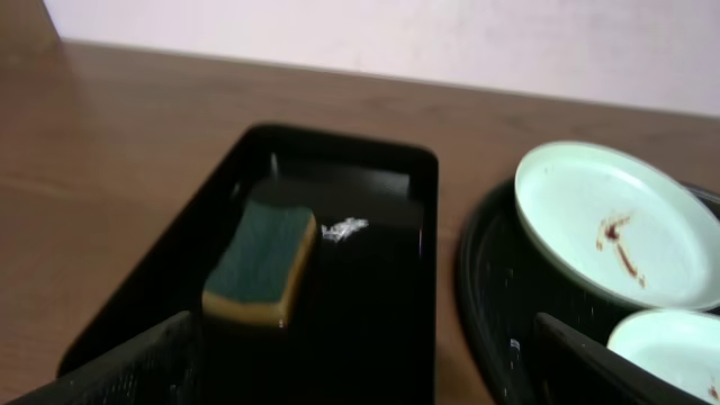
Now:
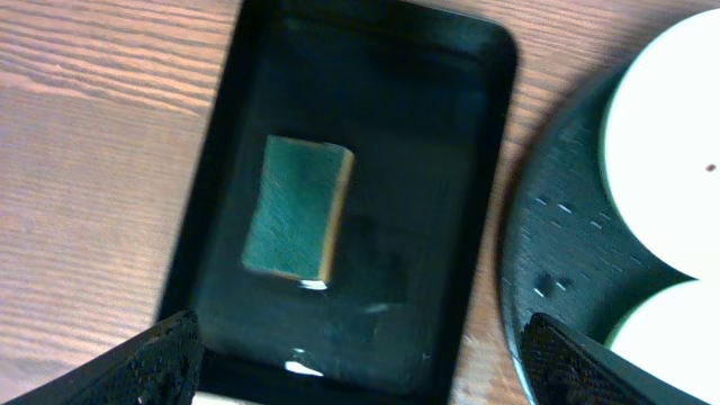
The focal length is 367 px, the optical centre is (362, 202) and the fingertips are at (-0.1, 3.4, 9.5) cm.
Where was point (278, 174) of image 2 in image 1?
[252, 226]
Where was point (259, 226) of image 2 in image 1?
[227, 262]
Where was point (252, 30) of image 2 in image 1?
[247, 150]
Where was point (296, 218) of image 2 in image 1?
[263, 257]
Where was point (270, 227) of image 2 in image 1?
[237, 263]
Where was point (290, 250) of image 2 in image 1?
[255, 278]
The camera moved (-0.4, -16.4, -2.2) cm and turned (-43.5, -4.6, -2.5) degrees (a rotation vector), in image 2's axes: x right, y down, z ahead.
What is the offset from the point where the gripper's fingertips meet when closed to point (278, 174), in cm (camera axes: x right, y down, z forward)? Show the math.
Match in image 1: (252, 226)
Lens distortion: small
With the camera's turn undone = (252, 226) rotated by (43.5, 4.6, 2.5) degrees = (263, -106)
Disparity in y = -106 − 174 = -280 px
Pixels from centre = -106 − 202 = -308 px
Depth = (focal length × move down − pixels from centre × move ahead) ÷ disparity = (367 × (-16.4) − (-308) × (-2.2)) ÷ (-280) = (-6018.8 − 677.6) ÷ (-280) = -6696.4 ÷ (-280) = 23.9 cm
Right of the camera = (x − centre x) × depth ÷ focal length = (278 − 362) × 23.9 ÷ 367 = -5.5 cm
Down from the camera = (y − centre y) × depth ÷ focal length = (174 − 202) × 23.9 ÷ 367 = -1.8 cm
Offset = (right, down, depth) − fingertips = (-5.5, -1.8, 23.9) − (-0.1, 3.4, 9.5) = (-5.4, -5.2, 14.4) cm
Between the fingers? no
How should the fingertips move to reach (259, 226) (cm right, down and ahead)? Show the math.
Match in image 1: (227, 262)
Lens distortion: small
With the camera's turn undone = (227, 262) rotated by (43.5, 4.6, 2.5) degrees = (242, -52)
Disparity in y = -52 − 226 = -278 px
Pixels from centre = -52 − 202 = -254 px
Depth = (focal length × move down − pixels from centre × move ahead) ÷ disparity = (367 × (-16.4) − (-254) × (-2.2)) ÷ (-278) = (-6018.8 − 558.8) ÷ (-278) = -6577.6 ÷ (-278) = 23.7 cm
Right of the camera = (x − centre x) × depth ÷ focal length = (259 − 362) × 23.7 ÷ 367 = -6.7 cm
Down from the camera = (y − centre y) × depth ÷ focal length = (226 − 202) × 23.7 ÷ 367 = 1.5 cm
Offset = (right, down, depth) − fingertips = (-6.7, 1.5, 23.7) − (-0.1, 3.4, 9.5) = (-6.6, -1.9, 14.2) cm
Between the fingers? no
